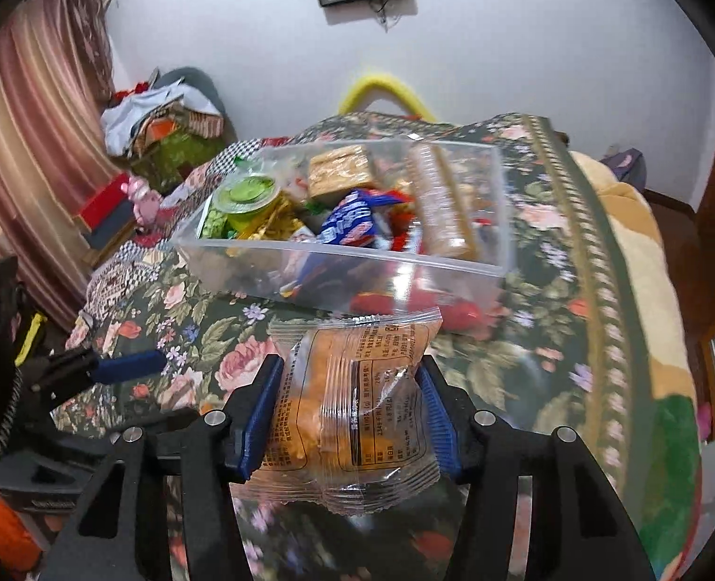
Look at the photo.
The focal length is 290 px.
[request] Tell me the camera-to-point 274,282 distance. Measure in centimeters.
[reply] 21.1
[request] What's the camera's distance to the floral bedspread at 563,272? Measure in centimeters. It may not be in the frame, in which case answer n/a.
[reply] 20.2
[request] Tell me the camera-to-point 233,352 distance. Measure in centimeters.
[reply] 21.0
